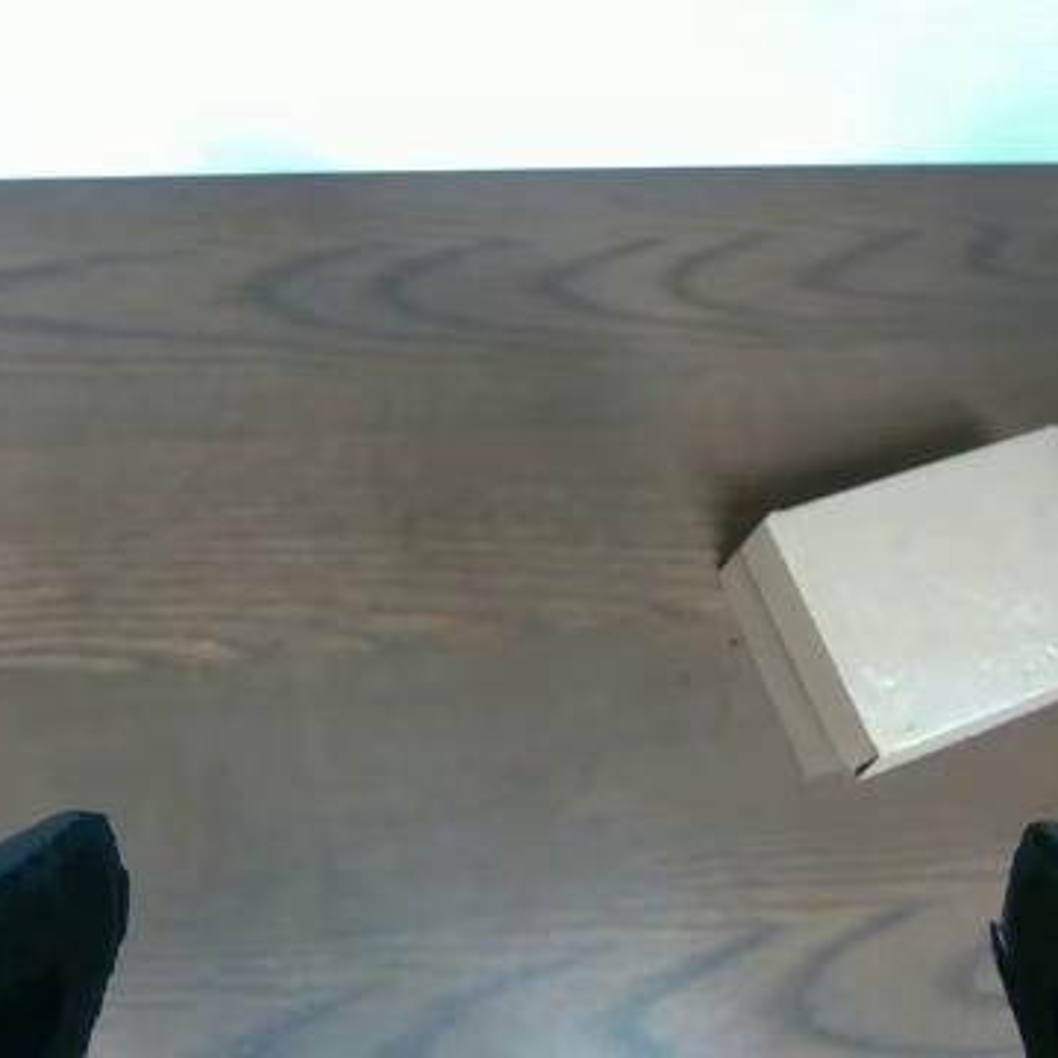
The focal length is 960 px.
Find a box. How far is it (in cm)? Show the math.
Location: (944, 598)
Endpoints: (899, 478), (1000, 722)
Apparent span = sqrt((1000 - 899)^2 + (722 - 478)^2) = 264 px
True span: about 14.0 cm
Depth = focal length * true span / apparent span = 960 * 14.0 / 264 = 50.9 cm
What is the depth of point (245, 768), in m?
0.534
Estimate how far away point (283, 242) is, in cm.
67.3
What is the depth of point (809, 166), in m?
0.757
